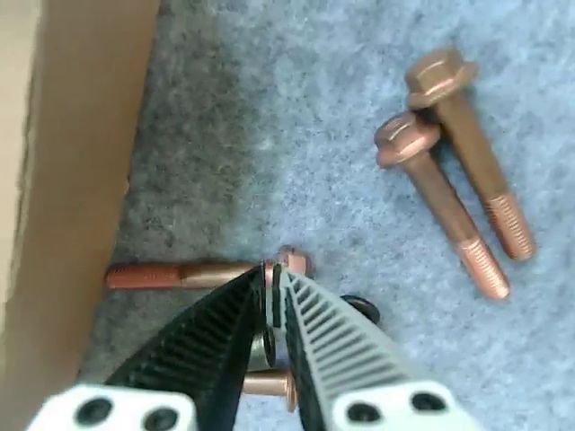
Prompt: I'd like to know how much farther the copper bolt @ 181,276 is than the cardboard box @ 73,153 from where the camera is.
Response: 4.7 cm

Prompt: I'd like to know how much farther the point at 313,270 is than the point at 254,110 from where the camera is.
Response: 2.0 cm

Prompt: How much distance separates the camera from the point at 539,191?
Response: 12.6 cm

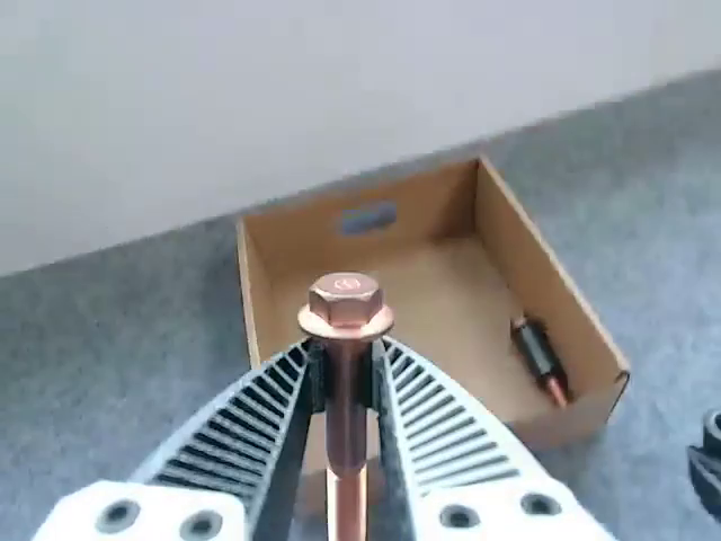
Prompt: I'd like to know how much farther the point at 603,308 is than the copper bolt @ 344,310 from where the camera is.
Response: 23.8 cm

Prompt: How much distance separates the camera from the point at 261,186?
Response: 45.9 cm

